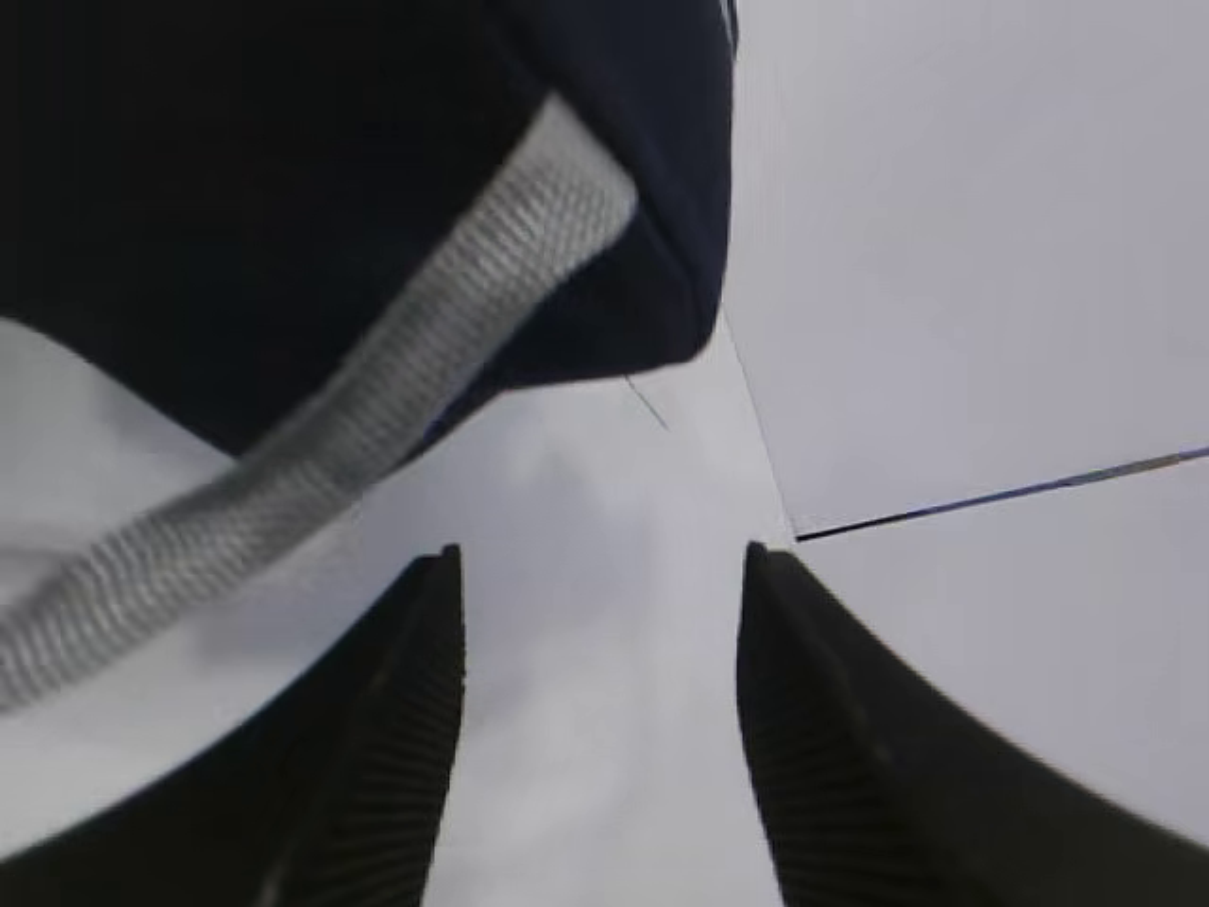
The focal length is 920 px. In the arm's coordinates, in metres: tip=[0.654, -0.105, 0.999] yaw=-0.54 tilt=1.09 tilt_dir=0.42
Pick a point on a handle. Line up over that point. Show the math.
Handle: pixel (323, 456)
Spot straight below the gripper: (19, 716)
Offset right in the image: about -0.024 m, ignoring height (the point only appears right of the landing spot because of the viewpoint)
Offset up in the image: about 0.023 m
Image right, in the arm's axes = (cos(yaw), sin(yaw)) = (cos(-0.54), sin(-0.54)) = (0.858, -0.514)
Image up, in the arm's axes = (-sin(yaw), cos(yaw)) = (0.514, 0.858)
Move = offset right * image right + offset up * image up = -0.024 * (0.858, -0.514) + 0.023 * (0.514, 0.858) = (-0.009, 0.032) m
Goal = tip + move = (0.654, -0.105) + (-0.009, 0.032) = (0.645, -0.073) m
Length of the move = sqrt((-0.009)^2 + 0.032^2) = 0.033 m
Lined up before the move (within 0.02 m)? 0.033 >= 0.02, so no
